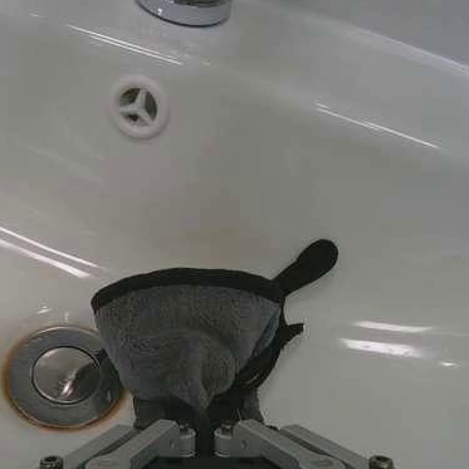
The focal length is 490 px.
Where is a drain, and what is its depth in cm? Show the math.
Location: (60, 379)
Edges: (37, 332), (82, 425)
Size in pixels = sqrt((82 - 37)**2 + (425 - 332)**2) = 103 px
Real size ~ 5.8 cm
Distance from the camera = focal length * real size / size in pixels = 490 * 5.8 / 103 = 27.6 cm
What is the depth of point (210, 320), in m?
0.211
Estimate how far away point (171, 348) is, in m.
0.204
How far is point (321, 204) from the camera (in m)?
0.244
